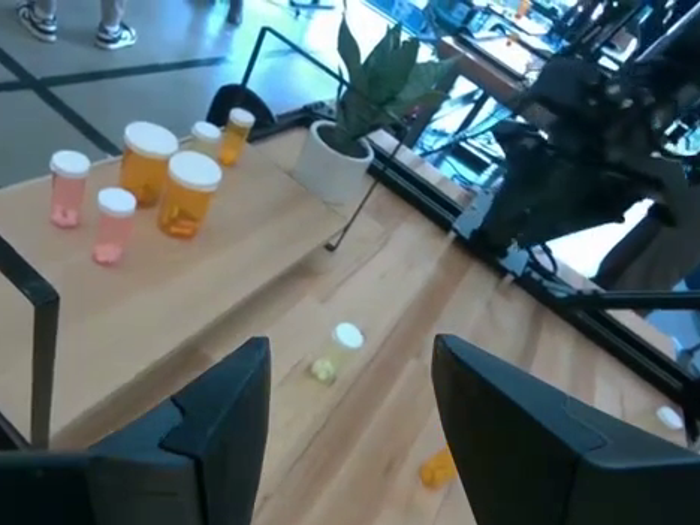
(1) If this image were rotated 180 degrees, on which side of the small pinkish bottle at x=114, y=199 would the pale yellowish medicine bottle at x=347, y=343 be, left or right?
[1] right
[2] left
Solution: [2]
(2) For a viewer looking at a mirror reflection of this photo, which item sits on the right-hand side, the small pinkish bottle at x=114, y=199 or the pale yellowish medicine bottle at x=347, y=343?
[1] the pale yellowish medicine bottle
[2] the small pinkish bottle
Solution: [2]
